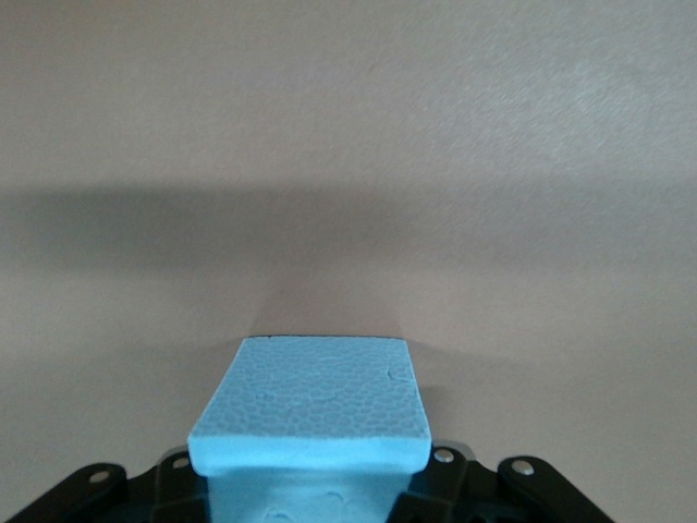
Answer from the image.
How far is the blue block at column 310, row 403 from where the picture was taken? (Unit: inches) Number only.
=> 4.3
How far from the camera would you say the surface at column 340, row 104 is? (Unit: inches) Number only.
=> 5.4
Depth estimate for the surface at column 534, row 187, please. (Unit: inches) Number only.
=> 5.6
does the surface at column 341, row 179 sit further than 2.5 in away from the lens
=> yes
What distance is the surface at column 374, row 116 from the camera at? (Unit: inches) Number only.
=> 5.5
